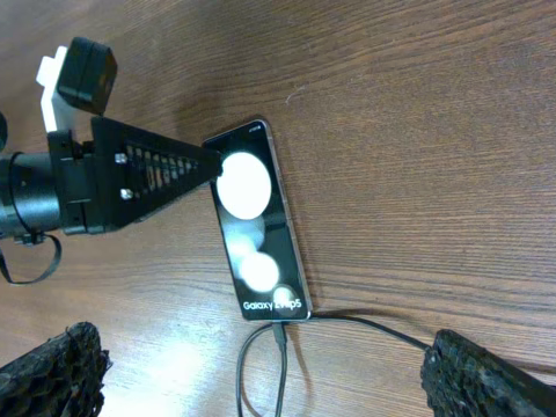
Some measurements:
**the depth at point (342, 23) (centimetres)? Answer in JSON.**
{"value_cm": 26.1}

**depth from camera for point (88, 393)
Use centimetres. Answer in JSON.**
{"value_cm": 8.7}

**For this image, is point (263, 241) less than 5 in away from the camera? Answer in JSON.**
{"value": false}

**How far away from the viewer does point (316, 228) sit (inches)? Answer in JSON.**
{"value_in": 11.7}

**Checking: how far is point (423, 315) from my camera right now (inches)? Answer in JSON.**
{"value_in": 10.4}

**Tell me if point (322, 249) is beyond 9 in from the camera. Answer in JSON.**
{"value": true}

